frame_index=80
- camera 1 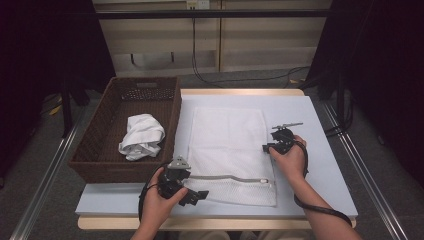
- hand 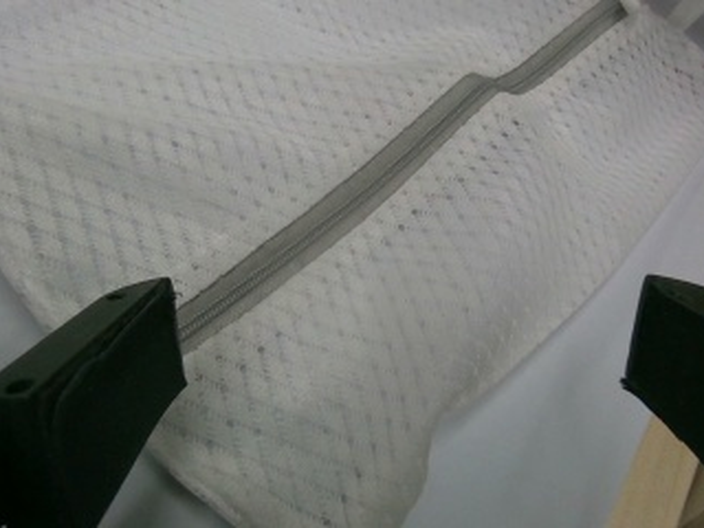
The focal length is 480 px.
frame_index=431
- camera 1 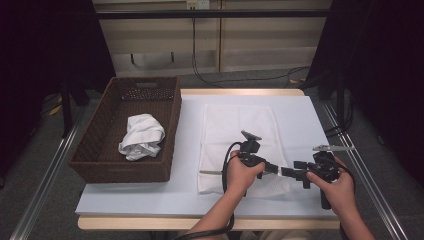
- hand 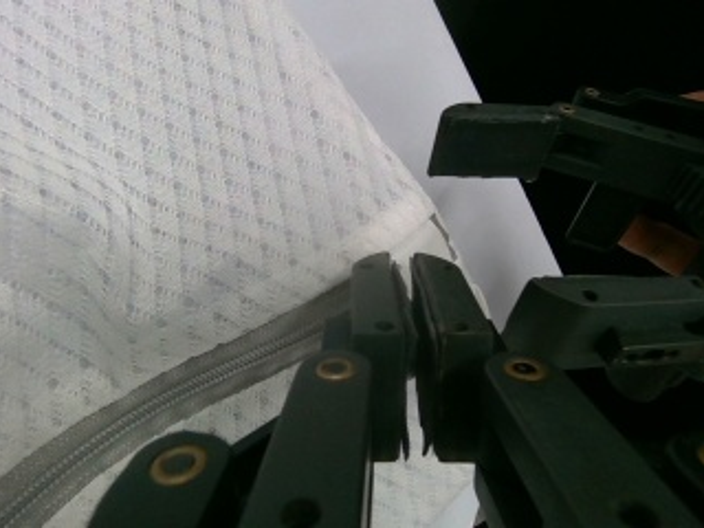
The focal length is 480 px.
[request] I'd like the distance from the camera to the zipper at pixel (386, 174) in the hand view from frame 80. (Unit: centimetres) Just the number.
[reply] 17.5
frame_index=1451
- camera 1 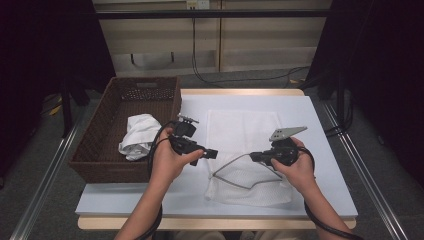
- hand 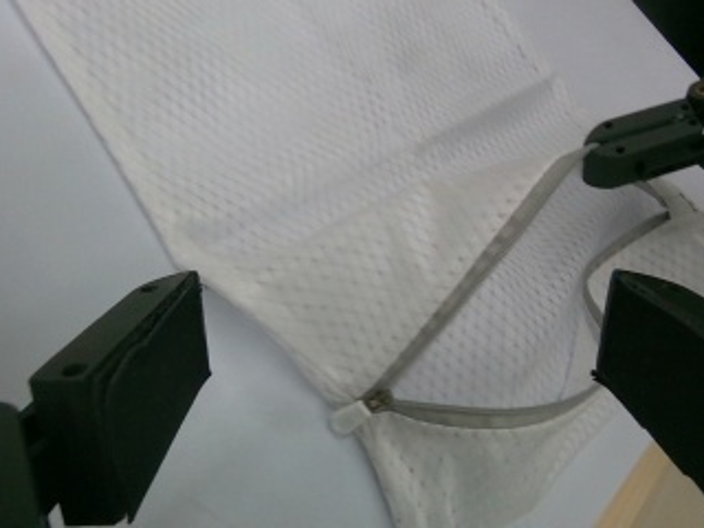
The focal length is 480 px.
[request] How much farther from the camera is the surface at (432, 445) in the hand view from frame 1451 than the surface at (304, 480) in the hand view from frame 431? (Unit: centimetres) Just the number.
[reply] 16.9
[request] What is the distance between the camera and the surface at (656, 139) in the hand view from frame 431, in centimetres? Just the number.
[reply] 16.1
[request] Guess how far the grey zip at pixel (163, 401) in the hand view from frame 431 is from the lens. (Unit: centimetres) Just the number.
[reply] 10.5
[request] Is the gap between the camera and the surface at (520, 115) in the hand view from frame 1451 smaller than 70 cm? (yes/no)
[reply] Yes
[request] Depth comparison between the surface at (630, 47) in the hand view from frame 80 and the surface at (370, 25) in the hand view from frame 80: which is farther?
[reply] surface at (630, 47) in the hand view from frame 80
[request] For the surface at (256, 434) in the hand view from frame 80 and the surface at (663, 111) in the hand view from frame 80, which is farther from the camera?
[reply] surface at (663, 111) in the hand view from frame 80
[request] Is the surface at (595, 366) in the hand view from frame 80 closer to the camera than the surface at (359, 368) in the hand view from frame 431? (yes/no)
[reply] No
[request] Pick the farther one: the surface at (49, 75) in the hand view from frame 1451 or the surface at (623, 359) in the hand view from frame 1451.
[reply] surface at (49, 75) in the hand view from frame 1451
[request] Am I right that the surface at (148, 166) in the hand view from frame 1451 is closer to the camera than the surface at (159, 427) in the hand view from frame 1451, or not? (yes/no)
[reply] No
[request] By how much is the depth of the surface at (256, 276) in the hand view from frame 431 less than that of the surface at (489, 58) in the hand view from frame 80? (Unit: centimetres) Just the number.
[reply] 9.6
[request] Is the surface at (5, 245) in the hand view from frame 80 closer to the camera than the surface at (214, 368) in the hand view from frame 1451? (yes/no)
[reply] Yes
